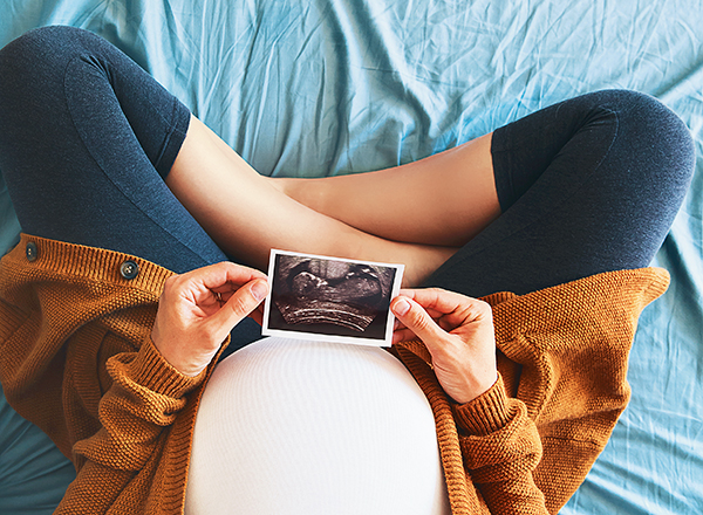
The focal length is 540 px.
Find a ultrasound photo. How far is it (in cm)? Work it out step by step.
Position in the image: (330, 299)
Edge pixels: (270, 294), (389, 303)
Span in the image = sqrt((389 - 270)**2 + (303 - 294)**2) = 119 px
Physical span ~ 10.0 cm
Distance = focal length * physical span / span in the image = 540 * 10.0 / 119 = 45.4 cm
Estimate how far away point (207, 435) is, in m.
0.425
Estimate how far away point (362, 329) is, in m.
0.453
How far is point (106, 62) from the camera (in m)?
0.478
